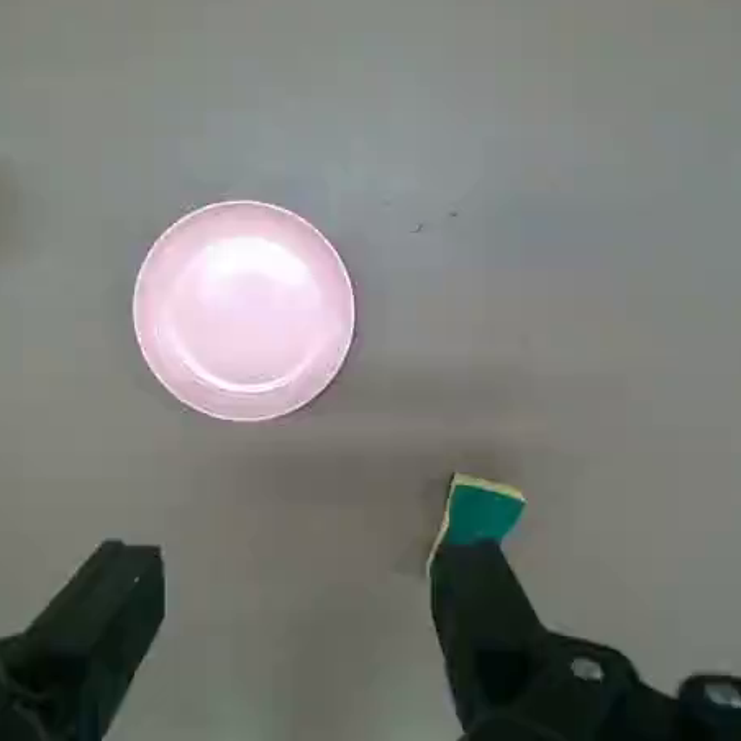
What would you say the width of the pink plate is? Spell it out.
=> one hundred ninety-eight millimetres
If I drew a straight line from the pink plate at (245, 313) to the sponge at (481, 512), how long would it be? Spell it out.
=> two hundred eighty-eight millimetres
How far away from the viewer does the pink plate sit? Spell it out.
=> five hundred eighty-nine millimetres
